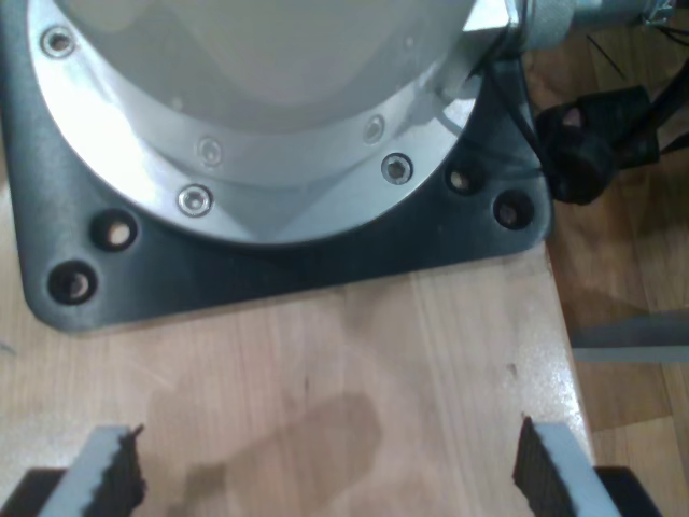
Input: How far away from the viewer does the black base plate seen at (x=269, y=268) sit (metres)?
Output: 0.165 m
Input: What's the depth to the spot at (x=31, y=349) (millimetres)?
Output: 174 mm
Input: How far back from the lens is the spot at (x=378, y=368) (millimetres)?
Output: 185 mm
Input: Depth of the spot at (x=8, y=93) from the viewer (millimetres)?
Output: 174 mm
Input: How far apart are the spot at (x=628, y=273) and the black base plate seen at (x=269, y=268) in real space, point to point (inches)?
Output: 39.3 in
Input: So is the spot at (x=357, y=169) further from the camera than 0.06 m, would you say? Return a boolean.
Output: true
